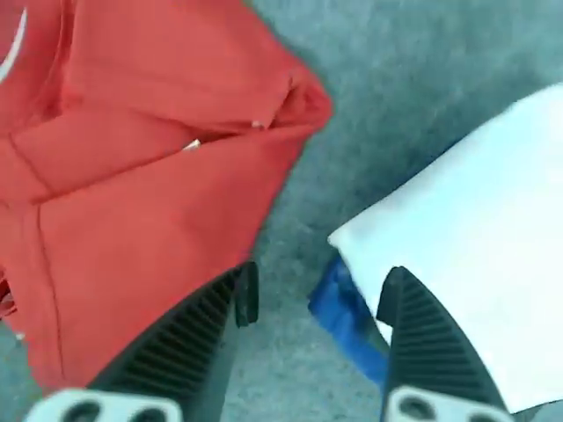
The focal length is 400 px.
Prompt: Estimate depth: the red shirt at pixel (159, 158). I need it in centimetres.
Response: 23.5

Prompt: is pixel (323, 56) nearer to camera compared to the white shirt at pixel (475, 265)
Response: no

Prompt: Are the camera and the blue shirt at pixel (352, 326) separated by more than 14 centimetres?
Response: yes

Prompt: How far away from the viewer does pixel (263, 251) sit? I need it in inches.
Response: 10.1

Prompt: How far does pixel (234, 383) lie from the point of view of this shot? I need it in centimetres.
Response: 27.2

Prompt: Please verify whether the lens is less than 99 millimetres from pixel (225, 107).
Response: no

